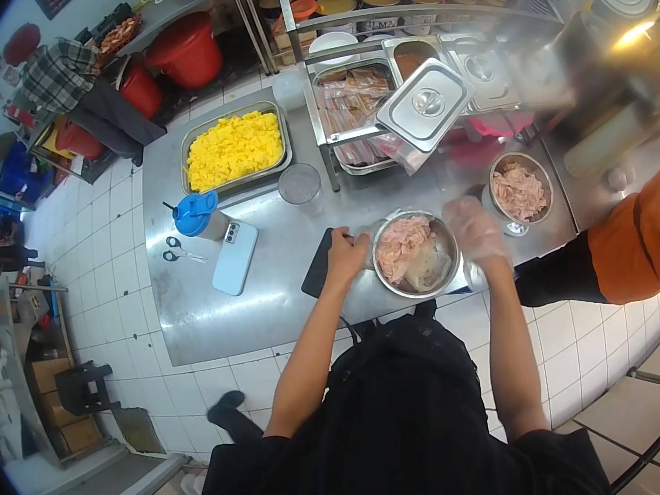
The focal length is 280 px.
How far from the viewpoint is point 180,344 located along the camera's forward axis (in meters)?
0.651

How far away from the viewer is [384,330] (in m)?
0.514

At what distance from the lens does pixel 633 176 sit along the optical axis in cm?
49.1

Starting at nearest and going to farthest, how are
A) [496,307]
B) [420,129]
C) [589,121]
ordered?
[496,307] → [420,129] → [589,121]

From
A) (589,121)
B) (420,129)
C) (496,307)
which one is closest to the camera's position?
(496,307)

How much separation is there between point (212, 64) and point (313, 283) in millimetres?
1775

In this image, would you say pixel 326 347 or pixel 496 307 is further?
pixel 326 347

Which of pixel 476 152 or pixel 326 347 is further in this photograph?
pixel 476 152

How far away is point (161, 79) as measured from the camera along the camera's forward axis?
4.670ft

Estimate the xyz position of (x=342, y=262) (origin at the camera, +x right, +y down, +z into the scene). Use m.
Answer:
(0.021, 0.026, 0.490)

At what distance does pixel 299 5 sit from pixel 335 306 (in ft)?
6.429

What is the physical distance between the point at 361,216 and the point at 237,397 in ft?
4.628

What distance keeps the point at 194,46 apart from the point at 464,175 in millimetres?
1773

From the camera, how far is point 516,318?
0.344m

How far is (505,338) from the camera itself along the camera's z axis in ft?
1.122

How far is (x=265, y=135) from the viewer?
64.9 centimetres

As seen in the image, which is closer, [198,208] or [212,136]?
[198,208]

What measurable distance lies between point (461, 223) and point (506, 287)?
0.125 m

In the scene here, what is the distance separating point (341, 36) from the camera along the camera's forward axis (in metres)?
0.587

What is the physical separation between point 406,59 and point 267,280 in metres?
0.563

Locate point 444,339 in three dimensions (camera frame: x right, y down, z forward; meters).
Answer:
(0.216, 0.180, 0.491)

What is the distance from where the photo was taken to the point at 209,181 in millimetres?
652

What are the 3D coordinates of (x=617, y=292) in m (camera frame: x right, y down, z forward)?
(0.834, 0.145, 0.493)
